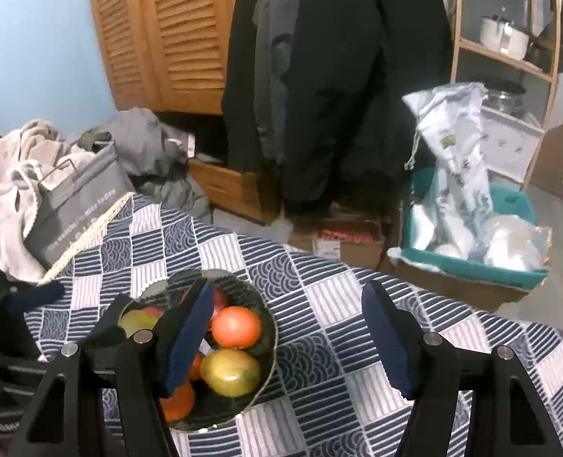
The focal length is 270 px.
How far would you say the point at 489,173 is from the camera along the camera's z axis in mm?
557

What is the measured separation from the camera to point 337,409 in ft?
0.866

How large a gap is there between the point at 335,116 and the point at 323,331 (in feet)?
1.250

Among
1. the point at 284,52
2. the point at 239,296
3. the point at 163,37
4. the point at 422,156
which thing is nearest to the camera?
the point at 239,296

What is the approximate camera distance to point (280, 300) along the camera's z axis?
386 mm

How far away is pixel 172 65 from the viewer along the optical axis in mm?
680

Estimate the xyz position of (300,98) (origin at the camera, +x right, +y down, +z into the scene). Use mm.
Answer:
(35, -236, 452)

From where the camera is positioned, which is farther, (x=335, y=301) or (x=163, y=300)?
(x=163, y=300)

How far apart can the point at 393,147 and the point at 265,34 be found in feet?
1.149

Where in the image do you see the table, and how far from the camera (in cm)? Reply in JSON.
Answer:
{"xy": [342, 397], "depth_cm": 27.2}

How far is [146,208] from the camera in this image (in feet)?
1.763

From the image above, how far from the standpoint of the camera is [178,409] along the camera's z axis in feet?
0.795

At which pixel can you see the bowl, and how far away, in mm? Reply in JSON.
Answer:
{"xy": [270, 327], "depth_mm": 323}

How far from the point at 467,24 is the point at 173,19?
86.6cm

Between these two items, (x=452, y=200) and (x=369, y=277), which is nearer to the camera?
(x=369, y=277)

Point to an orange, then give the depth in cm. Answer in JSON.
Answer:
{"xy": [178, 406], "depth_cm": 24.4}

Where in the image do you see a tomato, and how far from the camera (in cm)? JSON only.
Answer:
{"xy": [237, 327], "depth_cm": 31.2}

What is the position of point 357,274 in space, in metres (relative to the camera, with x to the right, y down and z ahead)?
(0.112, 0.070, 0.388)

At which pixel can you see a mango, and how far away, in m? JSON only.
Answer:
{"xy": [230, 371], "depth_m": 0.268}

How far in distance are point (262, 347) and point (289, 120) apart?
1.345 ft

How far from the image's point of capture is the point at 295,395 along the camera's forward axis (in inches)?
10.96

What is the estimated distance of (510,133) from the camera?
456 mm
